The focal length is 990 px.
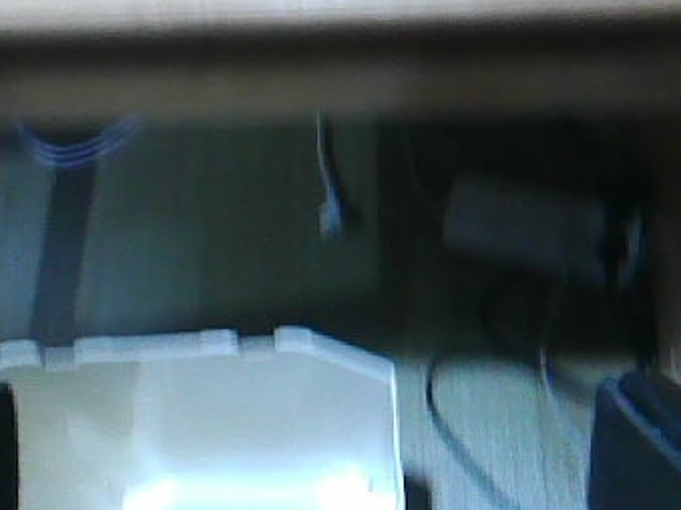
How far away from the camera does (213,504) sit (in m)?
1.044

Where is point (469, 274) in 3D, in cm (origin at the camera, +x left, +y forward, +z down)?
(-15.2, 118.7, 2.3)

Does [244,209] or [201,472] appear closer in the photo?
[201,472]

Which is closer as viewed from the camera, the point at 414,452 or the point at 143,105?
the point at 143,105

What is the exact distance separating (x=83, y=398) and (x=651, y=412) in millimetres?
622

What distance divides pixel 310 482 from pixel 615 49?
62.2 centimetres

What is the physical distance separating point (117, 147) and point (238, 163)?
0.159 metres

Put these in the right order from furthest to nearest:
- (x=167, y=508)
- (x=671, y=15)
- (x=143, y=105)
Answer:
(x=167, y=508), (x=143, y=105), (x=671, y=15)

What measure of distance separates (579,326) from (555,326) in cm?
2.9

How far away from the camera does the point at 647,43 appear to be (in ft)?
1.538

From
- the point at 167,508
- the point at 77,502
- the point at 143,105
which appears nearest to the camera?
the point at 143,105

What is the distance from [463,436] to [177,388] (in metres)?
0.508

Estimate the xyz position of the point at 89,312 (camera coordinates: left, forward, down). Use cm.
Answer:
(29.8, 117.8, 6.8)

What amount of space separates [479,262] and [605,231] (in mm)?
150

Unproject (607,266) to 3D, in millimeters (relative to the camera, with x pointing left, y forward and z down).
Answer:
(-309, 1166, 12)

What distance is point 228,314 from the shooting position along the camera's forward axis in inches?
46.32

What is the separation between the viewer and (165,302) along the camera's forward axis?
118.6 centimetres

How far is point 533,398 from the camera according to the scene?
1.137 metres

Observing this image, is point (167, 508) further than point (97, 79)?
Yes

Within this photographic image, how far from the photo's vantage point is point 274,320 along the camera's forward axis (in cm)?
117.2

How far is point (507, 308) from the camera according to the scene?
117.3 centimetres

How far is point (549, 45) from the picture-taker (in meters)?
0.466

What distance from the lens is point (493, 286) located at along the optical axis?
118.2cm
